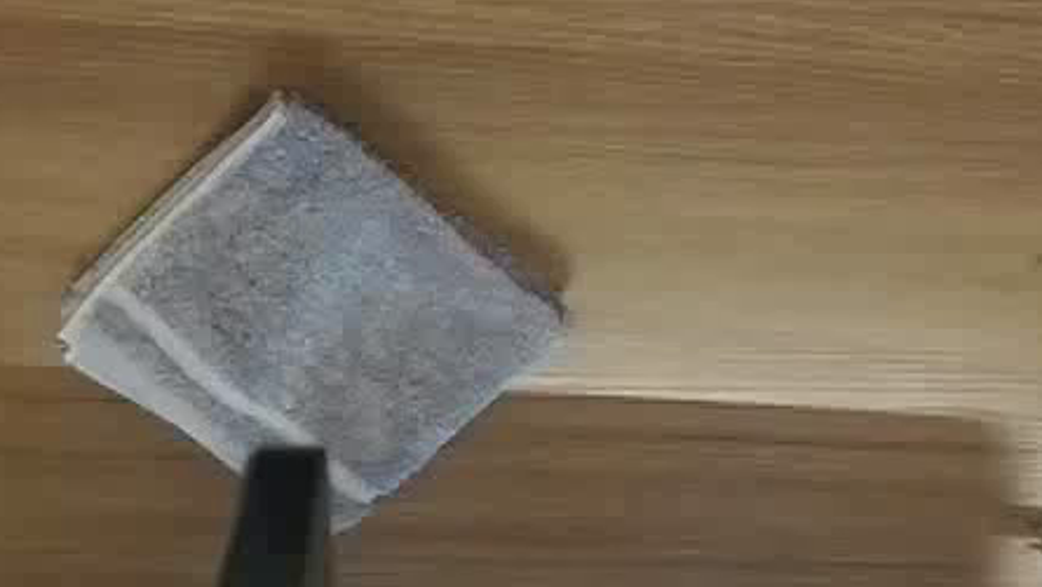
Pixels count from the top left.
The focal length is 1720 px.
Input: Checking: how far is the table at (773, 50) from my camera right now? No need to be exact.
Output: 693 mm
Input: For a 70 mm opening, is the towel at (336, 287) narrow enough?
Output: nope
